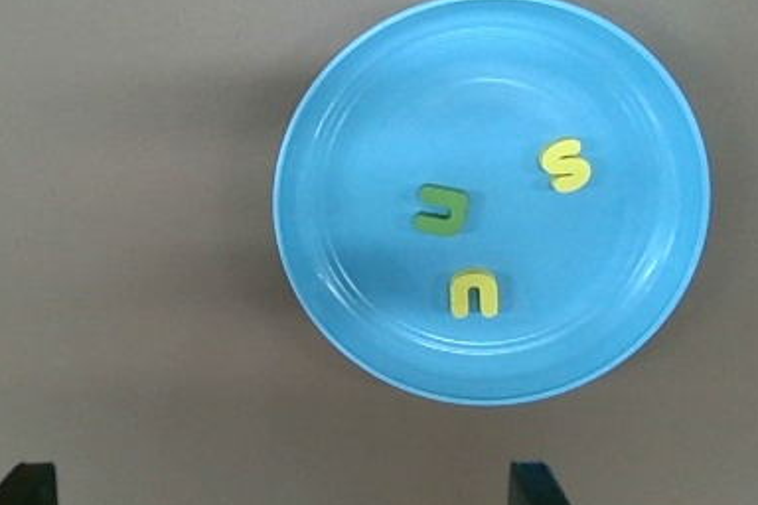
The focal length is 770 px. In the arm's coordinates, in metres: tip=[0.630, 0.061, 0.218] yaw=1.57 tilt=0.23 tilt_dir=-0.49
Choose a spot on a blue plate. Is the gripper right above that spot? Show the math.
Blue plate: at (492, 172)
Spot straight below the gripper: (362, 187)
Error right in the picture ≈ 0.062 m
Error up in the picture ≈ 0.007 m
Picture right, in the arm's axes = (cos(yaw), sin(yaw)) = (cos(1.57), sin(1.57)) = (0.001, 1.000)
Picture up, in the arm's axes = (-sin(yaw), cos(yaw)) = (-1.000, 0.001)
Move = error right × picture right + error up × picture up = 0.062 × (0.001, 1.000) + 0.007 × (-1.000, 0.001) = (-0.007, 0.062) m
New position = tip + move = (0.630, 0.061) + (-0.007, 0.062) = (0.623, 0.123) m
Distance to move = √((-0.007)² + 0.062²) = 0.062 m
Lined up (within 0.02 m)? 0.062 ≥ 0.02, so no
